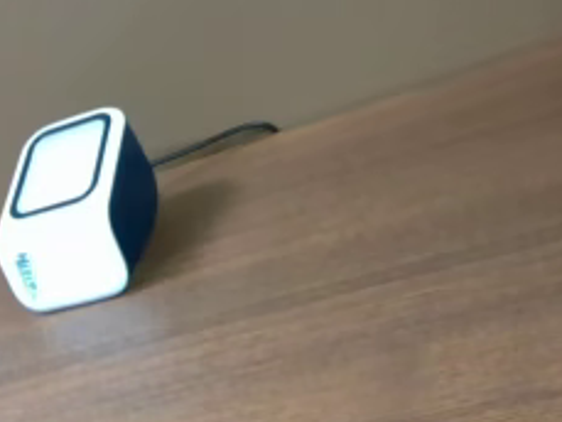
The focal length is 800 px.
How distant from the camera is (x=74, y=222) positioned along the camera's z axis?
0.50 m

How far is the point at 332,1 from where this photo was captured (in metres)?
0.58

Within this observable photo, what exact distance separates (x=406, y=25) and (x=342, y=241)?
7.90 inches

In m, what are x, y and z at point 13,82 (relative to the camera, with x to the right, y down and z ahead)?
(-0.215, -0.104, 0.633)

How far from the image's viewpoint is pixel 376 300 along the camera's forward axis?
418 mm

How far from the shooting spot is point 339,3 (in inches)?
22.81

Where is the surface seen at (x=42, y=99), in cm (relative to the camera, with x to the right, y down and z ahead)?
(-19.3, -9.1, 64.0)

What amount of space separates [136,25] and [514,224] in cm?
32.8

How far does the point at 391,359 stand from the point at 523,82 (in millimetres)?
258

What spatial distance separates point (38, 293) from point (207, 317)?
0.14 meters

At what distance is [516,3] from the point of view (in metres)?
0.57

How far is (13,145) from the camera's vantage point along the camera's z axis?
665 millimetres

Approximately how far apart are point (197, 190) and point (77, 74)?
0.14 m

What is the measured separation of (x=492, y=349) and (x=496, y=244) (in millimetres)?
77

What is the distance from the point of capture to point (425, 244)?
0.44m

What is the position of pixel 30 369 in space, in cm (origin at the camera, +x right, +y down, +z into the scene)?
(-15.2, 9.5, 49.1)

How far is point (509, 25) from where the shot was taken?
22.87 inches

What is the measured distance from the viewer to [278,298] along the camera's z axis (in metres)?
0.45
